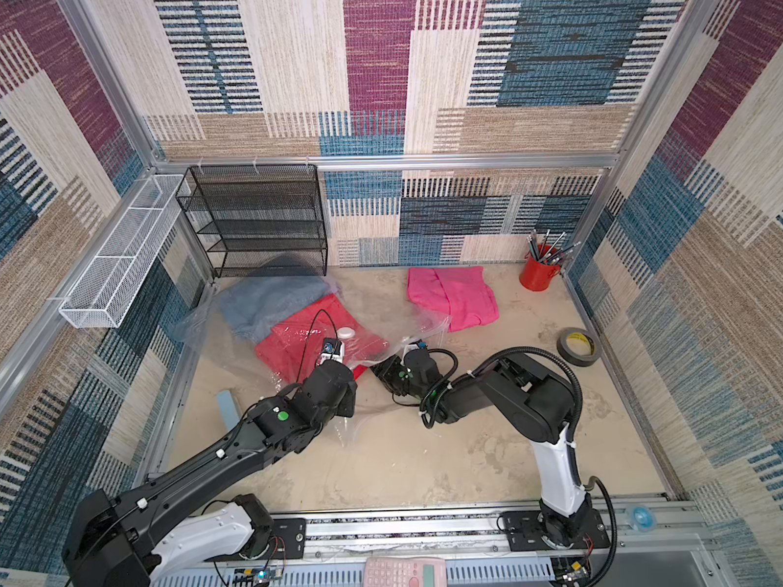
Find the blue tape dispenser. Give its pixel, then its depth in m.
(644, 518), 0.771 m
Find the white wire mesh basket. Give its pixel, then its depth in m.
(106, 290), 0.724 m
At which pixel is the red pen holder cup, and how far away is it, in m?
(542, 263), 1.073 m
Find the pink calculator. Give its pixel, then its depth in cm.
(380, 571), 70.2 cm
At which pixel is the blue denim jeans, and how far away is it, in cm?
(253, 305), 105.0 cm
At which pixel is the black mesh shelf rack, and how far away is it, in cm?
(249, 219), 111.5 cm
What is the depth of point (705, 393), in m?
0.74
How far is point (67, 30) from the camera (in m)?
0.70
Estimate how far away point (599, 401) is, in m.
0.93
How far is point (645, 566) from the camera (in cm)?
71.9
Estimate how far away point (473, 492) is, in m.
0.81
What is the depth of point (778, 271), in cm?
60.0
